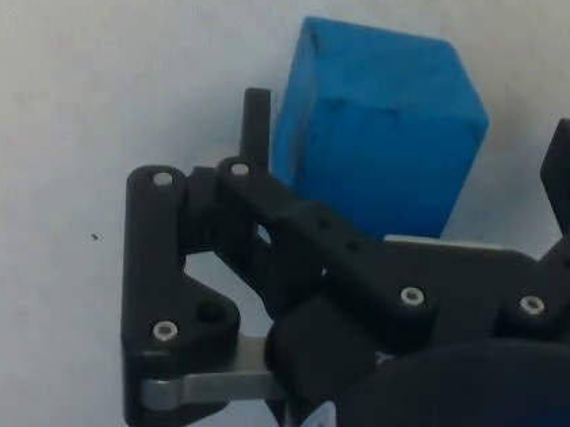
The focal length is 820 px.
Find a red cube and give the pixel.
No red cube in this image.

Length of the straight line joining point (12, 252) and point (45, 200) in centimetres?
About 2.7 centimetres.

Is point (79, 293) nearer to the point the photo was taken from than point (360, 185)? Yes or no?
No.

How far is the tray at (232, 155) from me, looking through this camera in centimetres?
Tray not visible.

